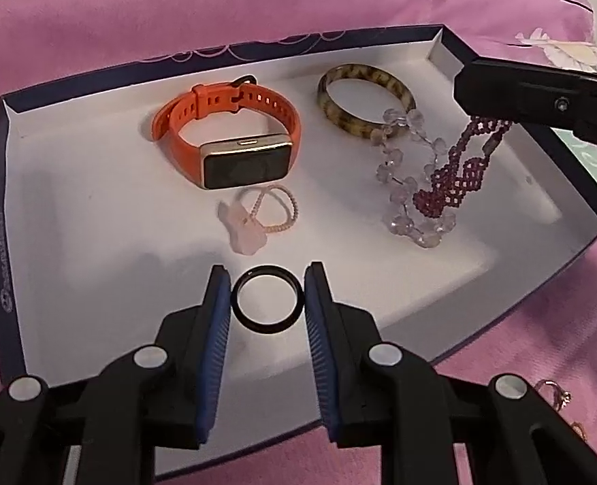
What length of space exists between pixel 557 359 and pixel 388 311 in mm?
97

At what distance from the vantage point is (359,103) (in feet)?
0.80

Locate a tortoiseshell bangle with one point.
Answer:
(364, 103)

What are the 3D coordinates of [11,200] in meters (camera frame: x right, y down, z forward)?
(-0.129, -0.014, 0.156)

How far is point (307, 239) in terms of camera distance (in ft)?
0.62

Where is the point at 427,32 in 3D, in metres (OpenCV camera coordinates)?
(0.098, -0.148, 0.266)

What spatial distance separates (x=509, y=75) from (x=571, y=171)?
0.14 metres

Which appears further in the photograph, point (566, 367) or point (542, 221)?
point (542, 221)

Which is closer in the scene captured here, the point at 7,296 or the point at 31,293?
the point at 7,296

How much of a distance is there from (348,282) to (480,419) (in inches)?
4.38

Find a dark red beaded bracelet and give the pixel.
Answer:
[459, 167]

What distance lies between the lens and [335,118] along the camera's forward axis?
22.7cm

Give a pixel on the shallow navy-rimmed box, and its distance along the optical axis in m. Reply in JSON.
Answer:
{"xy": [7, 208], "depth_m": 0.149}

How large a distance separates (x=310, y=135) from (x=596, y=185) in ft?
0.58

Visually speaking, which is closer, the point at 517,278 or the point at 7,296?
the point at 7,296

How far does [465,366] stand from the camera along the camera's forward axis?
170 millimetres

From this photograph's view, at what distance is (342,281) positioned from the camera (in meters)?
0.18

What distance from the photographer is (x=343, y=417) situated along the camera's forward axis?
75mm

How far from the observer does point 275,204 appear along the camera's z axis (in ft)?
0.64

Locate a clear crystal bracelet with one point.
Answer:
(405, 194)

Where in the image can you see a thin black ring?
[267,301]

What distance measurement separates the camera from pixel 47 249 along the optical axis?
16.0 centimetres

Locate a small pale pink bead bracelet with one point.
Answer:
(272, 208)
